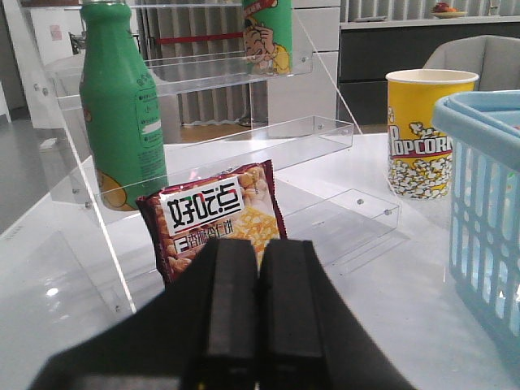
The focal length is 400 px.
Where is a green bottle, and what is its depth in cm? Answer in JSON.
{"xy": [122, 114], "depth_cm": 34.2}
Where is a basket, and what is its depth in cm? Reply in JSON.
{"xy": [484, 187], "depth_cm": 31.7}
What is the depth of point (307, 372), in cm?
7.0
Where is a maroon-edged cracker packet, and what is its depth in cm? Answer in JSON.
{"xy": [219, 218], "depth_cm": 36.8}
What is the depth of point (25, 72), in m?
0.455
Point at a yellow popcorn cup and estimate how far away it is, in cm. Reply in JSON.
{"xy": [422, 131], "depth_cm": 54.7}
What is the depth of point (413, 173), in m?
0.581
